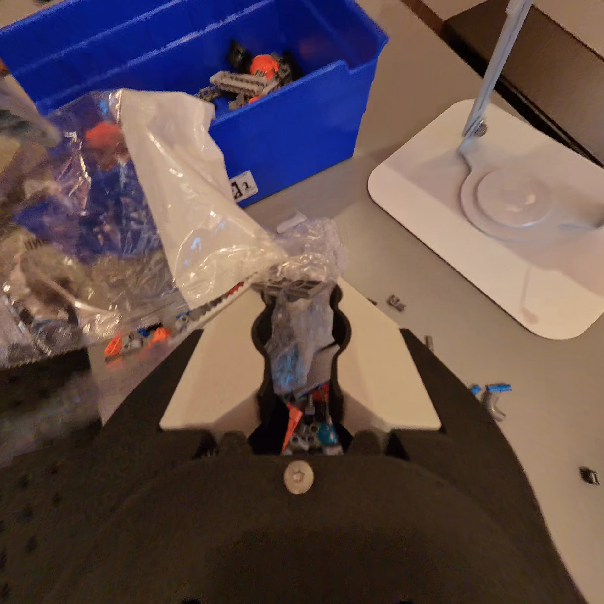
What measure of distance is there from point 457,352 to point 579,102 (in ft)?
0.974

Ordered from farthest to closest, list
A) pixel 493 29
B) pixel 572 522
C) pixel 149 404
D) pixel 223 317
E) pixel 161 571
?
pixel 493 29 > pixel 572 522 > pixel 223 317 > pixel 149 404 > pixel 161 571

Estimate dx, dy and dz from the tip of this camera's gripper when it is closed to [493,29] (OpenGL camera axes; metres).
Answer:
(0.225, 0.306, -0.146)

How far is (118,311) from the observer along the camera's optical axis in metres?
0.171

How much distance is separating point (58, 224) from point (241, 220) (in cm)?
12.9

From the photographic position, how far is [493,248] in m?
0.226

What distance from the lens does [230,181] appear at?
224mm

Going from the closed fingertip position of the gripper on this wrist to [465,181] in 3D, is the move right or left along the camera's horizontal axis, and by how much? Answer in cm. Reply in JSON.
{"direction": "right", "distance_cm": 15.5}

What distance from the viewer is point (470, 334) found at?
212 millimetres

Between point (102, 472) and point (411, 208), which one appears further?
point (411, 208)

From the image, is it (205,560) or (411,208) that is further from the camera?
(411,208)

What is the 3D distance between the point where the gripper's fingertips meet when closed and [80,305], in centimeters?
13.7

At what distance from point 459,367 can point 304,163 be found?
0.755 ft

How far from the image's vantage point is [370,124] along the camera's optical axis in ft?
0.926

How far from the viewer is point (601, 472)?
0.178 meters

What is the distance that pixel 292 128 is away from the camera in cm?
20.1

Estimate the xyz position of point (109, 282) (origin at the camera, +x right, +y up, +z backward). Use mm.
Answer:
(-131, 14, -172)

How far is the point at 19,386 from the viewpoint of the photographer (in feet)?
0.720

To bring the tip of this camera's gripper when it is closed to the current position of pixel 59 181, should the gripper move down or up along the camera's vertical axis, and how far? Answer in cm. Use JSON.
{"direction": "up", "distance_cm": 6.2}

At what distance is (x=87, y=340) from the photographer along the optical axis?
0.543 feet

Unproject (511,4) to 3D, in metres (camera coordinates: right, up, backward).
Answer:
(0.112, 0.159, -0.136)

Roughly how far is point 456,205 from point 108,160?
0.913 ft

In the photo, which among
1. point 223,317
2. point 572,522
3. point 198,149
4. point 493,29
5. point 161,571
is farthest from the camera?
point 493,29

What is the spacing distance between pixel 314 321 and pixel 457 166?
0.234 m

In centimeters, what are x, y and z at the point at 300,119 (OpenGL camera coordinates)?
(-0.1, 14.2, -19.7)

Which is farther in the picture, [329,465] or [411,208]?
[411,208]
